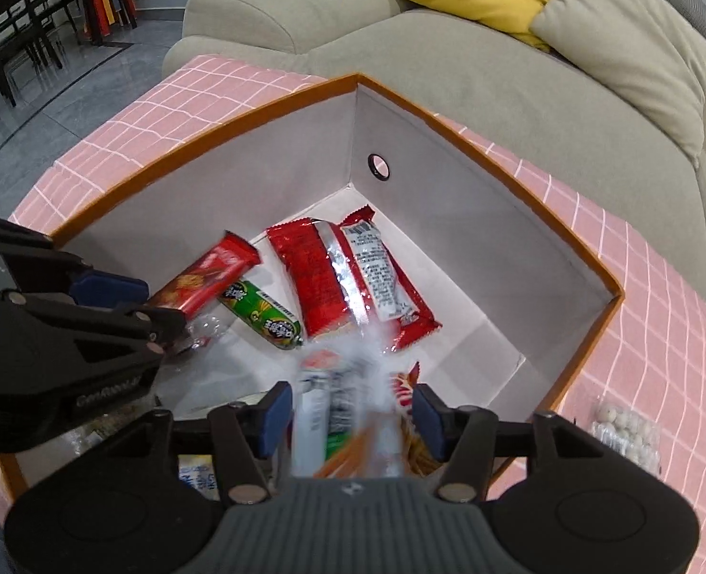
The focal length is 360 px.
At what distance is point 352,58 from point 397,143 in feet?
1.099

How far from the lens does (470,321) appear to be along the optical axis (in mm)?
251

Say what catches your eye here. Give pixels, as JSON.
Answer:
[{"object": "white packet", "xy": [321, 405]}]

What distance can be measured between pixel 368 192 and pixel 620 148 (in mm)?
420

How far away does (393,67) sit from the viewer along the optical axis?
43.9cm

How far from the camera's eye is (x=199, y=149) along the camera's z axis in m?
0.174

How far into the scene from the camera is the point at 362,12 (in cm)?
53.6

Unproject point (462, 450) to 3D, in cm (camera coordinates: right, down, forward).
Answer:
(2.4, 3.5, 7.0)

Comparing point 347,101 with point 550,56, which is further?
point 550,56

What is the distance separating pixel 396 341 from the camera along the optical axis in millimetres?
229

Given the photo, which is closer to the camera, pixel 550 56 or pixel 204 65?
pixel 204 65

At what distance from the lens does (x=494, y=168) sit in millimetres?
174

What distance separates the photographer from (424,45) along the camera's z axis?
47.7cm

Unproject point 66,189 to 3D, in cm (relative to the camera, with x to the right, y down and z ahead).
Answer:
(-31.4, -11.3, 28.8)

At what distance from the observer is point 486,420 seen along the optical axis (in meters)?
0.085

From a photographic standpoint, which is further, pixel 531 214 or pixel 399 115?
pixel 399 115

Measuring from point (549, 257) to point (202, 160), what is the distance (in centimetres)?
20.0

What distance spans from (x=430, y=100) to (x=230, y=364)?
0.381 m
